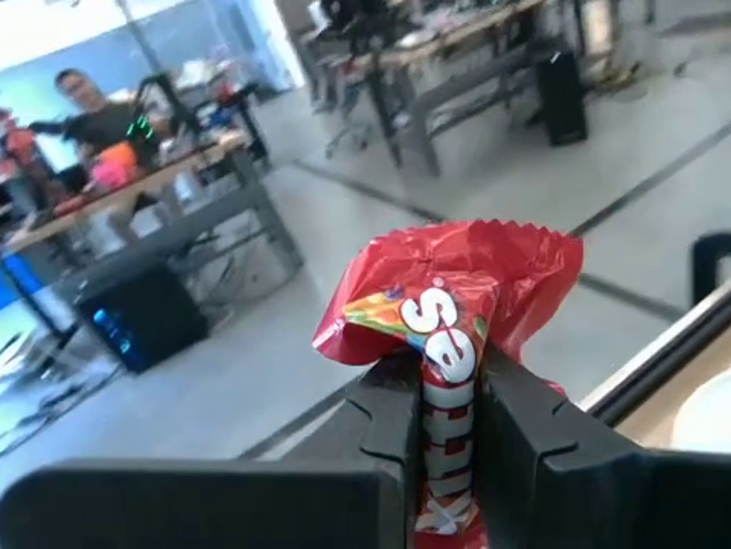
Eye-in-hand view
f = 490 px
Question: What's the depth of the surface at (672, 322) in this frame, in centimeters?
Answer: 163.2 cm

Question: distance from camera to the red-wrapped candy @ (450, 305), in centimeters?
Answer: 9.0 cm

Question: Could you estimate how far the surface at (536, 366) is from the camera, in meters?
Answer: 1.694 m

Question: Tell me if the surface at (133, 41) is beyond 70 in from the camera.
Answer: Yes

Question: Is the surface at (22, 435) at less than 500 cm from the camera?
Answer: Yes

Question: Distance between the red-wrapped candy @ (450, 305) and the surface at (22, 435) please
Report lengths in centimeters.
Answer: 309.9 cm

